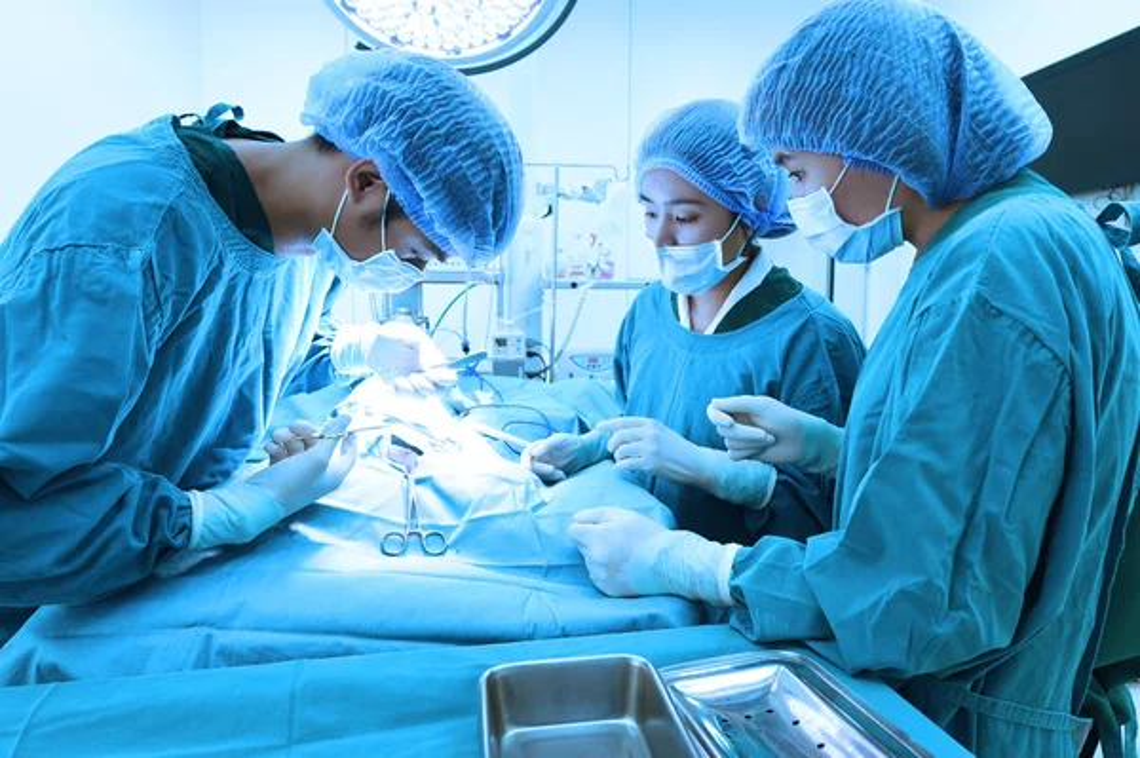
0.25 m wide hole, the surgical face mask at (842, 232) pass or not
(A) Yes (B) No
A
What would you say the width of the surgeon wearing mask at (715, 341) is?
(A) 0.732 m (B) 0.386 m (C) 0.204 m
B
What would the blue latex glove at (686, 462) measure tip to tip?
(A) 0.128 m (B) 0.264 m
B
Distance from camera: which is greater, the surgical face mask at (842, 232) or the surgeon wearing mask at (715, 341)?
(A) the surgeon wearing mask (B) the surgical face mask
A
